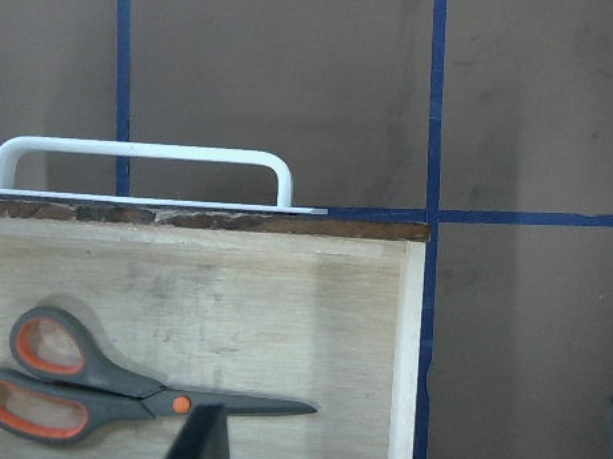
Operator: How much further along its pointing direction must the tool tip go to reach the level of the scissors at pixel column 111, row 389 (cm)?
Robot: 20 cm
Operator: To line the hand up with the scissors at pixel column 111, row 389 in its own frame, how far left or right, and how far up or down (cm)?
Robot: 16 cm to the left, 8 cm down
